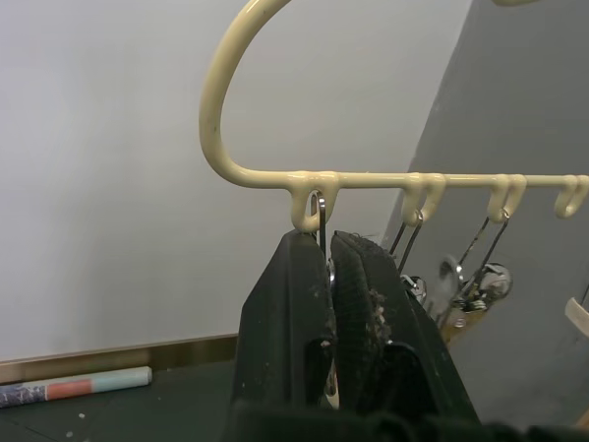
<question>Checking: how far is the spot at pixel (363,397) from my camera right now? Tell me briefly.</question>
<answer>Maybe 6.4 cm.</answer>
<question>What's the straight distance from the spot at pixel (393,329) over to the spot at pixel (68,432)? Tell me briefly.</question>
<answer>My estimate is 104.7 cm.</answer>
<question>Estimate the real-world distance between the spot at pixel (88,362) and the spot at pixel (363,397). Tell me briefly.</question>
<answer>The distance is about 105.0 cm.</answer>
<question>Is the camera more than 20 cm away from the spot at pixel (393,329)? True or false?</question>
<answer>False</answer>
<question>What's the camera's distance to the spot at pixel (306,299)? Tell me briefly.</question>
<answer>About 6.9 cm from the camera.</answer>
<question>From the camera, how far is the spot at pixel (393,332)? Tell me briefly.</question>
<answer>Looks like 6.5 cm.</answer>
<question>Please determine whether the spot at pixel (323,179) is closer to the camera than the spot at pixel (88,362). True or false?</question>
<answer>True</answer>
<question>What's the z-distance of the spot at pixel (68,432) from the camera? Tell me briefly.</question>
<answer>It's 85.0 cm away.</answer>
